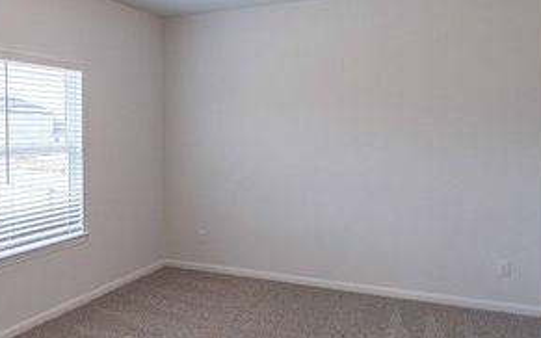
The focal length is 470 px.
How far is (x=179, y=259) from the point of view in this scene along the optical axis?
17.1 feet

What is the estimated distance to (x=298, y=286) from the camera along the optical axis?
4.66 metres

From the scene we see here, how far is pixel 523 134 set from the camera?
395 centimetres

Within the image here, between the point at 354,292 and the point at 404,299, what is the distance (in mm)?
442

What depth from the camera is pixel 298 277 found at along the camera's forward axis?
15.6 feet

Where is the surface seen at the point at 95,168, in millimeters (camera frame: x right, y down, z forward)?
(-1592, -20, 4175)

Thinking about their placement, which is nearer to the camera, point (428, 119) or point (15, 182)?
point (15, 182)

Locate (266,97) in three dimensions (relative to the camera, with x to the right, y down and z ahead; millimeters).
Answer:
(-54, -739, 4728)

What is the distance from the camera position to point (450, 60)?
13.4ft

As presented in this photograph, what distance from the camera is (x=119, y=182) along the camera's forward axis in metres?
4.49

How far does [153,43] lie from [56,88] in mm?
1416

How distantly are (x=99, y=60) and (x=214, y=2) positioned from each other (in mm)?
1241

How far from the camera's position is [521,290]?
13.3ft

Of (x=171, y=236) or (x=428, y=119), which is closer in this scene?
(x=428, y=119)

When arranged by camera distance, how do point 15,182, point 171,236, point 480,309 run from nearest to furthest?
point 15,182 → point 480,309 → point 171,236

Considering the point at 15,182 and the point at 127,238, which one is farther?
the point at 127,238

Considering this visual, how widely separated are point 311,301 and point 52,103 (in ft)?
9.11

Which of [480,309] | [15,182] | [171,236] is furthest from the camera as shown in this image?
[171,236]

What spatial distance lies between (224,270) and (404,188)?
6.66ft

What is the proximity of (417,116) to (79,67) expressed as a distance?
2.98m

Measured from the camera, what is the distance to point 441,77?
4.12 meters

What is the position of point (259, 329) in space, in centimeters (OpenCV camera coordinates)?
(-10, 120, 369)

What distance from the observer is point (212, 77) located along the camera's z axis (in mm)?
4904
